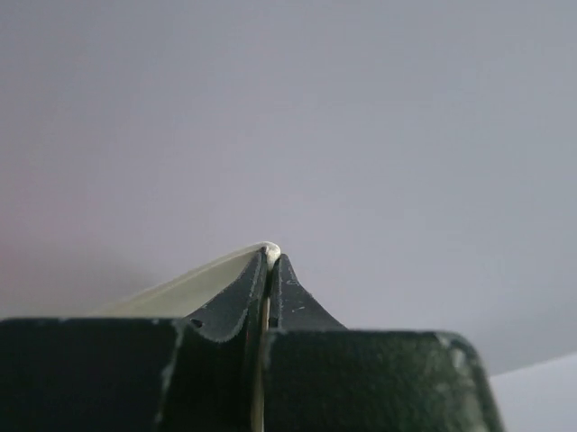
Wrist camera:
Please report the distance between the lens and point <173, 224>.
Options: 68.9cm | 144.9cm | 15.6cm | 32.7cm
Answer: 32.7cm
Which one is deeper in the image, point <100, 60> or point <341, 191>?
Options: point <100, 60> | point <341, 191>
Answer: point <341, 191>
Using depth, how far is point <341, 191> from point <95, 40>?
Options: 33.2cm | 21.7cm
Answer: 21.7cm
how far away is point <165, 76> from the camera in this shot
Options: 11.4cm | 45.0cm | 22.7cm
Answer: 22.7cm
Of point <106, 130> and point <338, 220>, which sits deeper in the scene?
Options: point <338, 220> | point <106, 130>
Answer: point <338, 220>
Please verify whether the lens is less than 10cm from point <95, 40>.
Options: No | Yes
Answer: No
